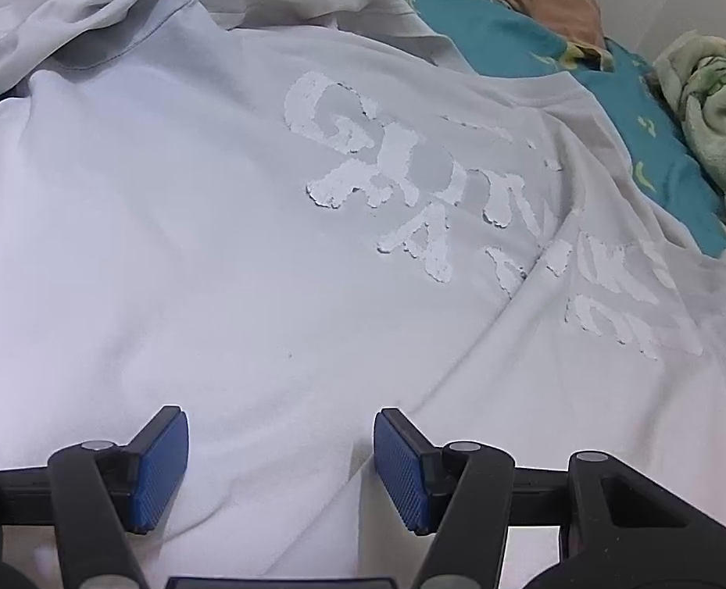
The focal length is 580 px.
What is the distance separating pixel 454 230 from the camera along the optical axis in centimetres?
28.7

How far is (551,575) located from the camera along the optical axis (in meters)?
0.063

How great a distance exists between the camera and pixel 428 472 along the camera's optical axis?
0.108 meters

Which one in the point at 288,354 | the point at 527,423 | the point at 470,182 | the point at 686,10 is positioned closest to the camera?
the point at 288,354

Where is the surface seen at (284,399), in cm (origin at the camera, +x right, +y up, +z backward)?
(-2.4, -3.3, -17.8)

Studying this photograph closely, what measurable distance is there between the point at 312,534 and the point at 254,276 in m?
0.097

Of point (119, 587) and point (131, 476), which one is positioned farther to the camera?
point (131, 476)

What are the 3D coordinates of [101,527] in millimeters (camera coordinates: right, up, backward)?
(-35, -33, -70)

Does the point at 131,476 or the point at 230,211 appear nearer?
the point at 131,476

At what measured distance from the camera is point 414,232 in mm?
276

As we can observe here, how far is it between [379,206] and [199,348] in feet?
0.429

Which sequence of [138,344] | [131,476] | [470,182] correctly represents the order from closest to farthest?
[131,476], [138,344], [470,182]

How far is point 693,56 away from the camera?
0.814 metres

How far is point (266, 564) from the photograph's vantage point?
143mm

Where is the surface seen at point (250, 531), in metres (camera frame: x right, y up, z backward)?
(-0.029, -0.065, -0.147)

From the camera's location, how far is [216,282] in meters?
0.200

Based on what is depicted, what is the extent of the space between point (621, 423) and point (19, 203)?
0.262m

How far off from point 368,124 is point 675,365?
213mm

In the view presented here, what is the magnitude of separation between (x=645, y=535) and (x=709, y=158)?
0.814m

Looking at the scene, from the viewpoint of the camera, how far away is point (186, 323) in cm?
18.1

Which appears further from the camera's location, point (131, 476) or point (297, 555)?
point (297, 555)

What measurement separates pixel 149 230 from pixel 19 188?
5.6 centimetres

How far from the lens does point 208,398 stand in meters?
0.166
